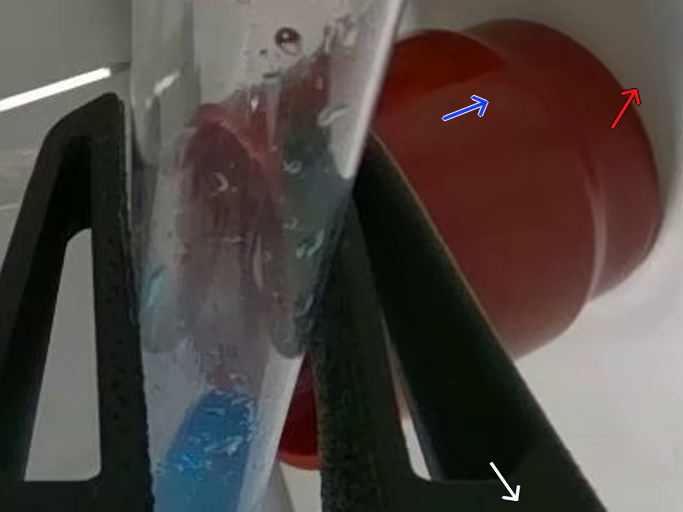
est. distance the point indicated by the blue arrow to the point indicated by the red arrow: 4.0 centimetres
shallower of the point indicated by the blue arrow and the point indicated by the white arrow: The point indicated by the white arrow
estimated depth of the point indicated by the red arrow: 25.5 centimetres
